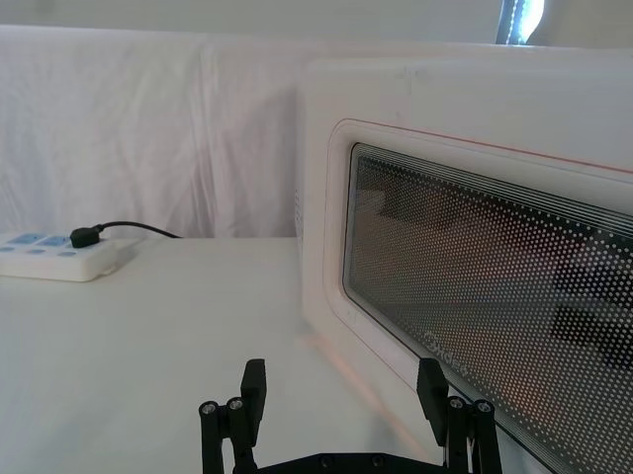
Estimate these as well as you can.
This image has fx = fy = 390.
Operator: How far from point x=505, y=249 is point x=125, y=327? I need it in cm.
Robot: 36.1 centimeters.
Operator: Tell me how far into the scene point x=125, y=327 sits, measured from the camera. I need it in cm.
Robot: 39.2 centimeters.
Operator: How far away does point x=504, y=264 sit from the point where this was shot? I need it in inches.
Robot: 7.5 inches.
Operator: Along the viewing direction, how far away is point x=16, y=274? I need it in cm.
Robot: 47.8 centimeters.
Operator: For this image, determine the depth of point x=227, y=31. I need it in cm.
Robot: 74.5 centimeters.
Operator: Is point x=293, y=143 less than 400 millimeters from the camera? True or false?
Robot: False.
